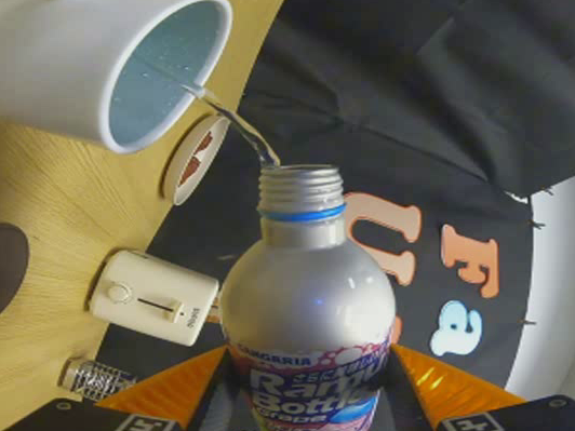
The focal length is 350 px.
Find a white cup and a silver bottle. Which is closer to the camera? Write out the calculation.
White cup: pixel (63, 55), depth: about 5.3 cm
Silver bottle: pixel (308, 306), depth: about 10.4 cm
Compare the depths: 5.3 < 10.4
Closer: white cup
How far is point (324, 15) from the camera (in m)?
0.682
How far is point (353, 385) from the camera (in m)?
0.115
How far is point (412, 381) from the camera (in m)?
0.107
